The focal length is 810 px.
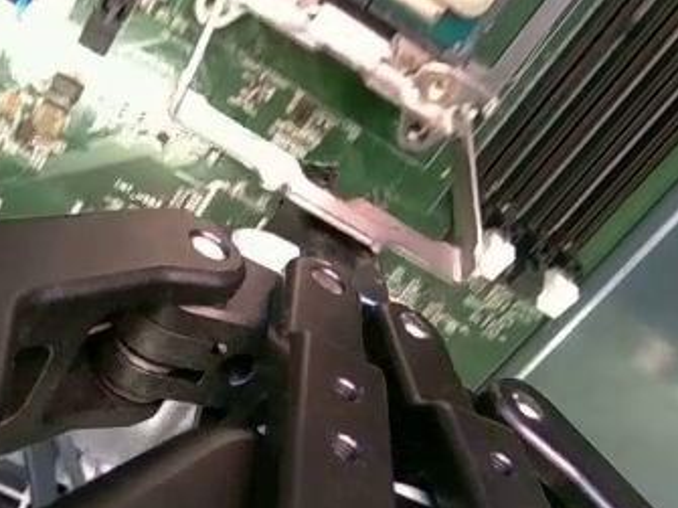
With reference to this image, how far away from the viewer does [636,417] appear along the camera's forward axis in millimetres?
184

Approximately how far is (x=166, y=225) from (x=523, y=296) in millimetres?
114

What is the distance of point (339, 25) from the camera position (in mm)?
178

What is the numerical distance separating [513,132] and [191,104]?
0.076 metres

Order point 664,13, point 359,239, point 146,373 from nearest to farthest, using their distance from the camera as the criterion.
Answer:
1. point 146,373
2. point 359,239
3. point 664,13

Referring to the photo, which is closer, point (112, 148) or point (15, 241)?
point (15, 241)

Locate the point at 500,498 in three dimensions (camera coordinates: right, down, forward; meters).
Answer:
(0.018, 0.027, 0.089)

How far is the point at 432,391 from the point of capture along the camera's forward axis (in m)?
0.112

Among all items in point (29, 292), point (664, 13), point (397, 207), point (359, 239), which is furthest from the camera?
point (397, 207)

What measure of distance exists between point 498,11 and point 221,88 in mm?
64

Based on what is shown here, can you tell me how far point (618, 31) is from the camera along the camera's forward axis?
0.188 meters

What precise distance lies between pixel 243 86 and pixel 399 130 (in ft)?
0.127

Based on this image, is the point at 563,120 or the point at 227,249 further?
the point at 563,120

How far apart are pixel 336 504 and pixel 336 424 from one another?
14 mm

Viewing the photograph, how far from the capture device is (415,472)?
101 millimetres

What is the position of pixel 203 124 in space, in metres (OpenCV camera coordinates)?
(-0.032, -0.031, 0.190)

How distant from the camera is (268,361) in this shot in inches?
4.07

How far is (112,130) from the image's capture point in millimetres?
192

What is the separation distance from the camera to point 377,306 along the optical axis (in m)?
0.133

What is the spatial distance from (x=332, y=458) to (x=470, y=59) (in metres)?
0.129

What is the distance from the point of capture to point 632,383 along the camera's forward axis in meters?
0.191

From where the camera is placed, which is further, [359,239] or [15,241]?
[359,239]

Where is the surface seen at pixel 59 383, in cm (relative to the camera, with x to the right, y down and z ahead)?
(-3.6, 1.7, 10.0)
